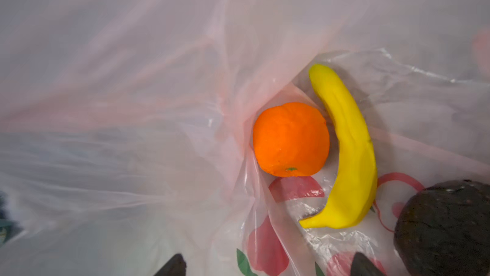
To carry something from the tangerine seen at column 290, row 129 over to the dark avocado, which direction in the camera image does the arm travel, right or left?

right

Would a gripper moving from the yellow banana to the dark avocado need to go rightward in the frame?

yes

When adding a border on one side to centre the yellow banana, which side gets the border, left or right?

right

Going from the bottom of the image toward the top, which do you get to later: the yellow banana or the tangerine seen at column 290, row 129?

the tangerine

Suppose the picture is drawn on a screen starting at its top row. Which shows up first, the yellow banana or the tangerine seen at column 290, row 129?

the tangerine

